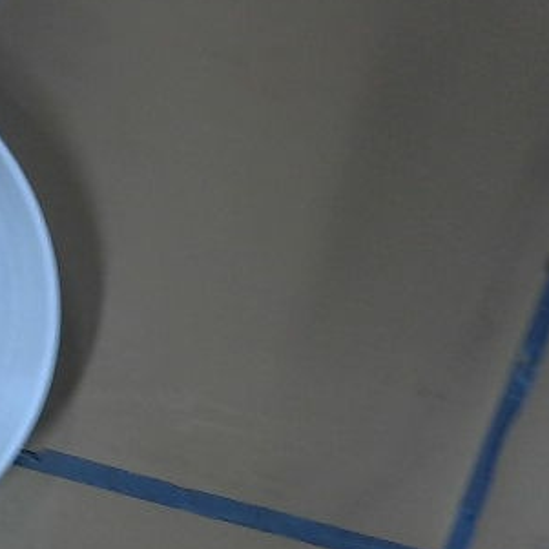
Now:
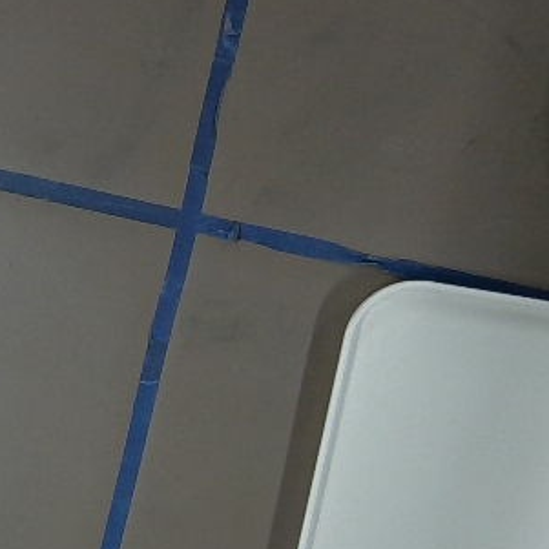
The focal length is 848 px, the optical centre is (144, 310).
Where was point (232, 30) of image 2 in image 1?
[528, 363]
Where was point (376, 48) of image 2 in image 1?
out of view
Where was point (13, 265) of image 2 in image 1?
out of view
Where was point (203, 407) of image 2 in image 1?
out of view
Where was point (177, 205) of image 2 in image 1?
out of view
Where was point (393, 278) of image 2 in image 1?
out of view
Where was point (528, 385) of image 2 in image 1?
out of view
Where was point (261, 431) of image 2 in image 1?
out of view
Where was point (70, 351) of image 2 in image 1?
out of view
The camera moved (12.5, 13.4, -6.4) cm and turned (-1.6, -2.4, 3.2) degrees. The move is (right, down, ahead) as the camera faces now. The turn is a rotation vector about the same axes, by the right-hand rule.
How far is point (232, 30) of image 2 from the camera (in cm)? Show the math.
Same point in image 1: (528, 363)
Lens distortion: small
Corrected for the turn = (528, 363) rotated by (1.6, 2.4, -3.2) degrees = (573, 317)
Shift in x = 573 - 232 = 341 px
Pixels from centre = 573 - 144 = 429 px
Depth = (focal length × move right - pixels from centre × move ahead) / shift = (848 × 12.5 - 429 × (-6.4)) / 341 = (10600 - (-2745.6)) / 341 = 13345.6 / 341 = 39.1 cm
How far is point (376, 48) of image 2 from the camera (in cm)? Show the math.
Same point in image 1: out of view, so can't triangulate
Depth by eye ≈ 39.7 cm
